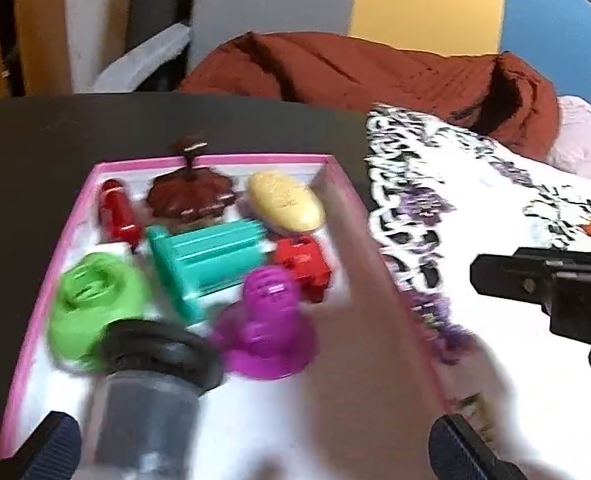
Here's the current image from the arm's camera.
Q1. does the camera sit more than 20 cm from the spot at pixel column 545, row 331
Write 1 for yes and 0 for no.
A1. 1

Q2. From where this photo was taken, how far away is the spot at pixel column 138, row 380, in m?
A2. Somewhere near 0.14 m.

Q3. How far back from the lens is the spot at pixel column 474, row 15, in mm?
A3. About 879 mm.

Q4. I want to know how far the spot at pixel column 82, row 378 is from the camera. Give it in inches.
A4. Estimated at 7 in.

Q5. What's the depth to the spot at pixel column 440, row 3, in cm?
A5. Roughly 87 cm from the viewpoint.

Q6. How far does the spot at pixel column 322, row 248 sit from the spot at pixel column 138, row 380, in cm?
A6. roughly 15 cm

